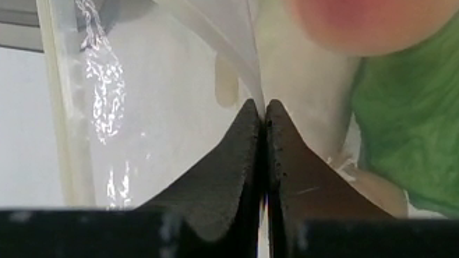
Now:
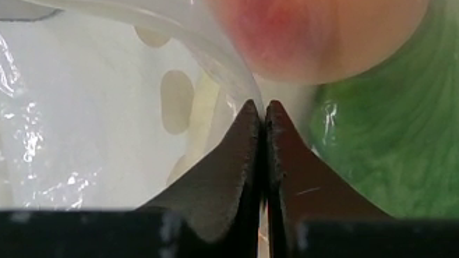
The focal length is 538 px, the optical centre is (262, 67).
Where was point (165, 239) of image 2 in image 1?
on the gripper
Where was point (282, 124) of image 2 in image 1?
on the gripper
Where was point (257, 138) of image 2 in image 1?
on the gripper
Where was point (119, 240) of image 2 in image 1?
on the gripper
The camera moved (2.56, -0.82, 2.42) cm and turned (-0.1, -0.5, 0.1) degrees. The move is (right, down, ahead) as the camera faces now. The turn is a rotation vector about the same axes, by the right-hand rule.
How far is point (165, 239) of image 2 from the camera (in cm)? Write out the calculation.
Match in image 1: it moves with the camera, so can't triangulate
Depth by eye ~ 3.6 cm
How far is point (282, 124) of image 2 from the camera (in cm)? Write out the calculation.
Match in image 1: it moves with the camera, so can't triangulate
Depth by eye ~ 13.2 cm
